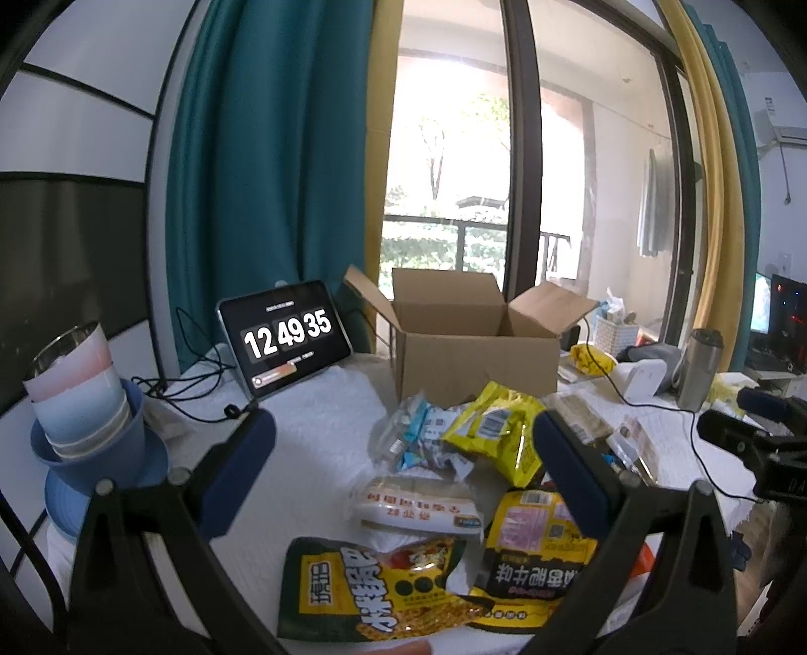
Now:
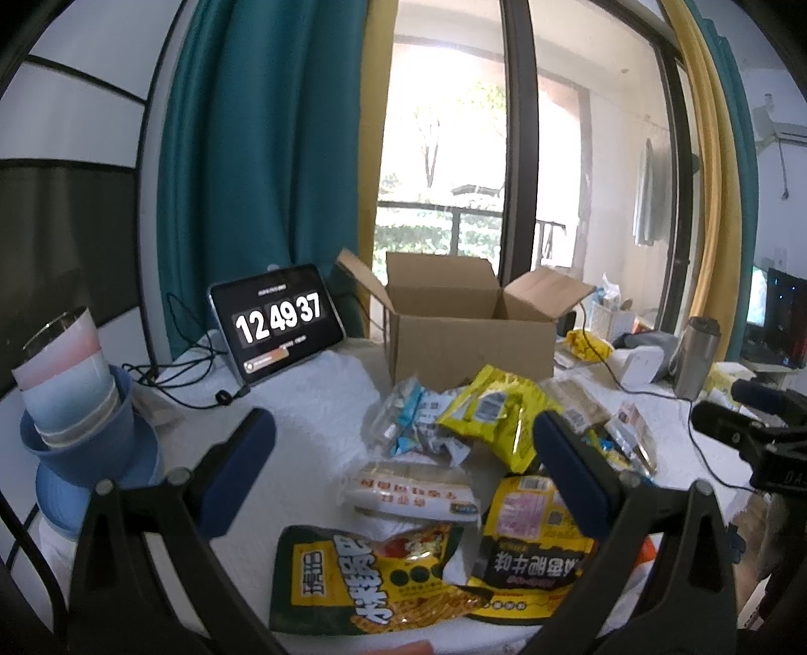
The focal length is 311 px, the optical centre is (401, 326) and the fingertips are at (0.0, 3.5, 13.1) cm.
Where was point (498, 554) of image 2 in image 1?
[499, 566]
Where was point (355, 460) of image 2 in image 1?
[362, 475]
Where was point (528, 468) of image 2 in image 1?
[531, 482]
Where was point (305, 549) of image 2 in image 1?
[313, 560]
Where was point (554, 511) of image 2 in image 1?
[554, 524]
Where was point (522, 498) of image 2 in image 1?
[524, 512]
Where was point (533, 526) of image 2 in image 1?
[535, 539]
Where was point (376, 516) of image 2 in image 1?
[382, 529]
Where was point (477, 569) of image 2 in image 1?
[479, 580]
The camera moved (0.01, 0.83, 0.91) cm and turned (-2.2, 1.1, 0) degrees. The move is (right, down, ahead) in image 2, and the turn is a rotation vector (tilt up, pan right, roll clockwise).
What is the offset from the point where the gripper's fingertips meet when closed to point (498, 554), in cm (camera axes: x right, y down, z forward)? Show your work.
Same point in image 1: (499, 566)
Lens distortion: too large to triangulate
Depth ≈ 19.7 cm
Right of the camera ≈ 8.0 cm
Down from the camera ≈ 18.9 cm
From the fingertips = (right, down, depth) - fingertips = (8.0, 18.9, 19.7) - (0.0, 3.5, 13.1) = (8.0, 15.4, 6.6) cm
Would closing now pinch that exact spot? no
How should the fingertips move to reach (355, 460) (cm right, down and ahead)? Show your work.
Same point in image 1: (362, 475)
Lens distortion: small
With the camera's turn undone = (362, 475) rotated by (2.2, -1.1, 0) degrees = (357, 461)
Shift in x = 357 - 355 = 2 px, too small to triangulate
Depth ≈ 33.6 cm
Right of the camera ≈ -5.3 cm
Down from the camera ≈ 15.7 cm
From the fingertips = (right, down, depth) - fingertips = (-5.3, 15.7, 33.6) - (0.0, 3.5, 13.1) = (-5.3, 12.2, 20.5) cm
Would closing now pinch that exact spot? no
